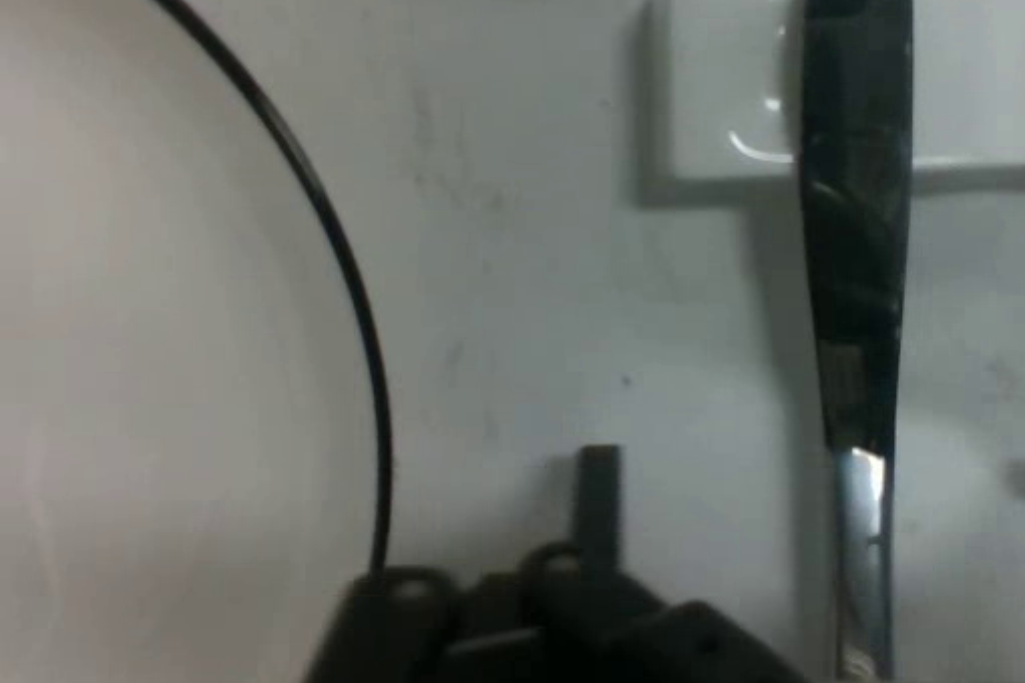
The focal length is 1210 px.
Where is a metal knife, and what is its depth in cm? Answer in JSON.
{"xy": [855, 99], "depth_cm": 18.3}
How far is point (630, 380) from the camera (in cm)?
20.9
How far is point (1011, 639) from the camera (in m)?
0.218
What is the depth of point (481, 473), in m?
0.211
